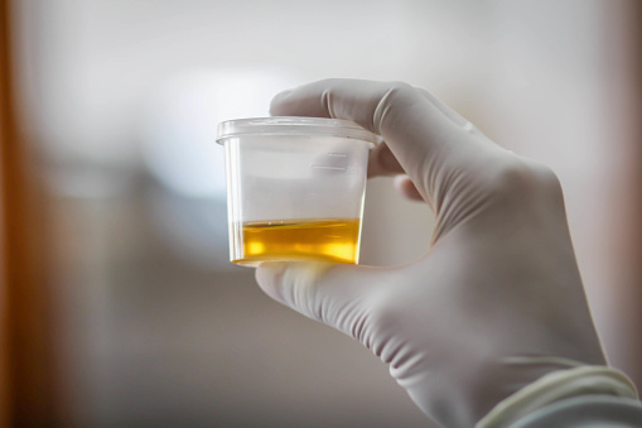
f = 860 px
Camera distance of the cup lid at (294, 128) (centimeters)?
Maybe 35.6 cm.
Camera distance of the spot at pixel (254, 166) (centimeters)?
Maybe 36.0 cm.
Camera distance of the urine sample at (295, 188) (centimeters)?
Maybe 35.6 cm.
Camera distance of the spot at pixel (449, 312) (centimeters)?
Maybe 34.5 cm.
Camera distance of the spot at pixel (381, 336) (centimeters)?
Maybe 35.7 cm.
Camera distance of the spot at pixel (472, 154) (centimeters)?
Maybe 36.3 cm.
